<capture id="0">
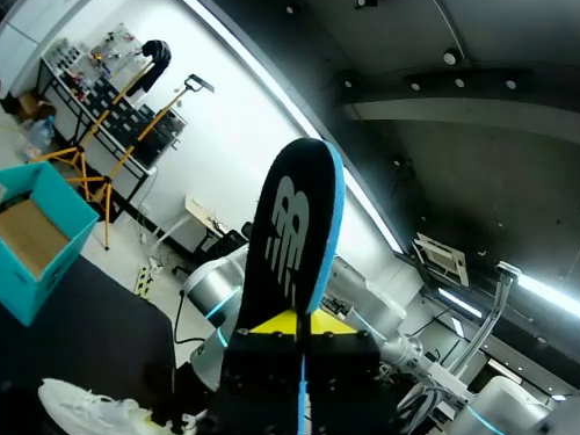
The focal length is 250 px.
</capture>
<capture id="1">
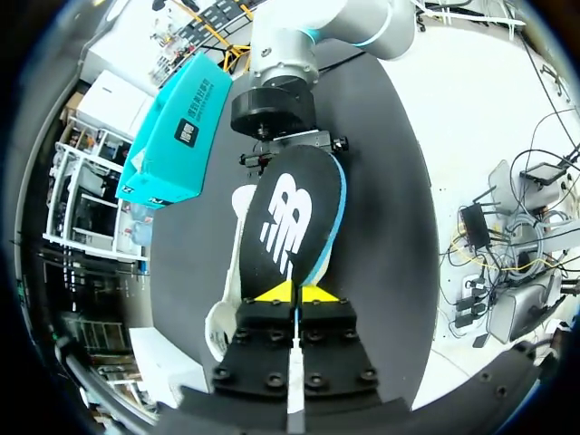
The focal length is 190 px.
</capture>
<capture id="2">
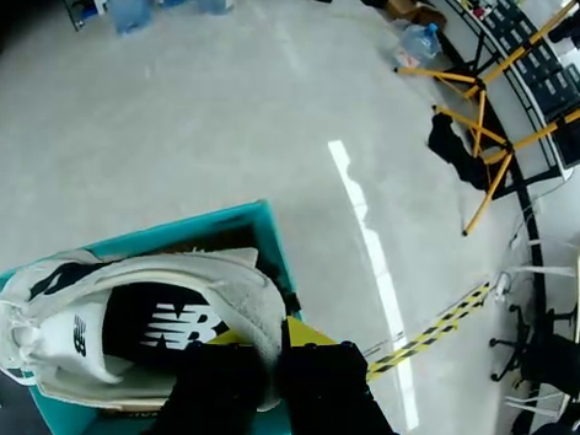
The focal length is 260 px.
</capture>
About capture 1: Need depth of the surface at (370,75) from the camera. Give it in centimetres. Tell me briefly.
26 cm.
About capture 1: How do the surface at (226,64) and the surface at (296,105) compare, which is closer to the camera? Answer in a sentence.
The surface at (296,105) is closer to the camera.
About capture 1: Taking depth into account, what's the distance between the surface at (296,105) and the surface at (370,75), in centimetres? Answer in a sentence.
My estimate is 22 cm.
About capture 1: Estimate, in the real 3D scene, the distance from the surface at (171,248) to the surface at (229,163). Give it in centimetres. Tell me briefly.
Straight line: 27 cm.
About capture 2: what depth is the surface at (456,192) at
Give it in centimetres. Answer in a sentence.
That's 157 cm.
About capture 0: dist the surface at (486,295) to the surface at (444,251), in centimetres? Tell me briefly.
Roughly 155 cm.
